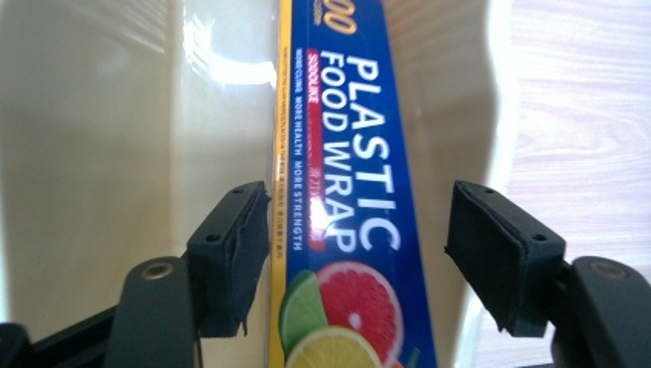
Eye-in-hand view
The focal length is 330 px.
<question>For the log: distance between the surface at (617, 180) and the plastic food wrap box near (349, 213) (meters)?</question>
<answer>0.35 meters</answer>
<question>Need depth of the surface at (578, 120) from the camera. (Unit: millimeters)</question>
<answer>299 millimeters</answer>
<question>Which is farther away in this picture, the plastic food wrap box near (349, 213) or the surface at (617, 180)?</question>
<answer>The surface at (617, 180)</answer>
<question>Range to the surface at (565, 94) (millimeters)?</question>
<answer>291 millimeters</answer>
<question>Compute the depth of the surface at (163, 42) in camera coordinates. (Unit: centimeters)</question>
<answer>21 centimeters</answer>
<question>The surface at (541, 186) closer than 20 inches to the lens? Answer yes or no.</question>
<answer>Yes</answer>
